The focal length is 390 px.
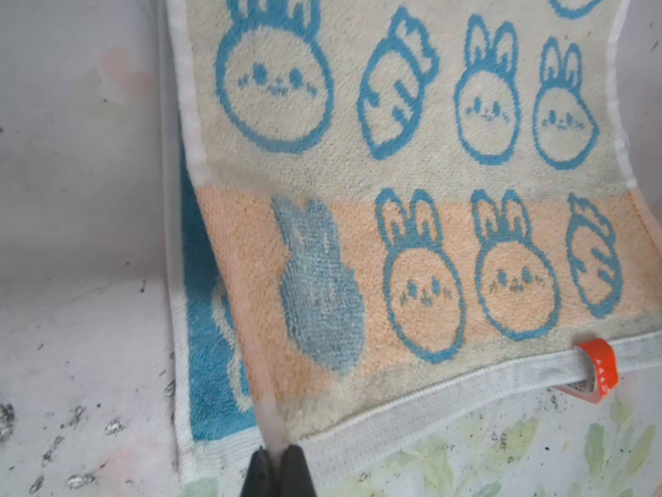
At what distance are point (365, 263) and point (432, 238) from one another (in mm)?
39

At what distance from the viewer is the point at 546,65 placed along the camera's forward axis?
22.4 cm

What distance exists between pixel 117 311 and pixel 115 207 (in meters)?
0.03

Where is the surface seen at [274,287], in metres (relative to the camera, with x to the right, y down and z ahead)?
(-0.019, 0.012, 0.125)

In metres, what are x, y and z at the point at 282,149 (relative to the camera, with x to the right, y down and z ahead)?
(-0.018, -0.034, 0.141)

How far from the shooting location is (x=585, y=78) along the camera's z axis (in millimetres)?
245

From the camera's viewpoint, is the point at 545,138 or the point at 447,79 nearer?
the point at 447,79

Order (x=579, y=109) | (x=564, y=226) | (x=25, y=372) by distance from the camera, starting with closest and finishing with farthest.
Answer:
(x=25, y=372) → (x=564, y=226) → (x=579, y=109)

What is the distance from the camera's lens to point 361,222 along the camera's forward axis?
6.19 inches

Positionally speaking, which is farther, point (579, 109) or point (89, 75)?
point (579, 109)

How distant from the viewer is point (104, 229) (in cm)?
12.2

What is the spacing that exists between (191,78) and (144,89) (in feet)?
0.05

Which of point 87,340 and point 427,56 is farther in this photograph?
point 427,56

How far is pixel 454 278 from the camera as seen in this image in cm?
17.9

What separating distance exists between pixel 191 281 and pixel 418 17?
0.14 metres

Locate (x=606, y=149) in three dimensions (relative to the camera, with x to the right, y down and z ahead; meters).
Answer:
(0.155, -0.053, 0.247)

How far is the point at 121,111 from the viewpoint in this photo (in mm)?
121

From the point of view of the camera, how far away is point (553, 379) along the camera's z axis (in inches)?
7.49

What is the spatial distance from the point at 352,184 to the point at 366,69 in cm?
4.4

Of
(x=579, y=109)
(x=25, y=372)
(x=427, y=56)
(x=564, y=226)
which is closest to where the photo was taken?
(x=25, y=372)

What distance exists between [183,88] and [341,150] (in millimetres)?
62

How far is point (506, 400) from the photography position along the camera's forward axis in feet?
0.87

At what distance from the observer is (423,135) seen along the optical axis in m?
0.18
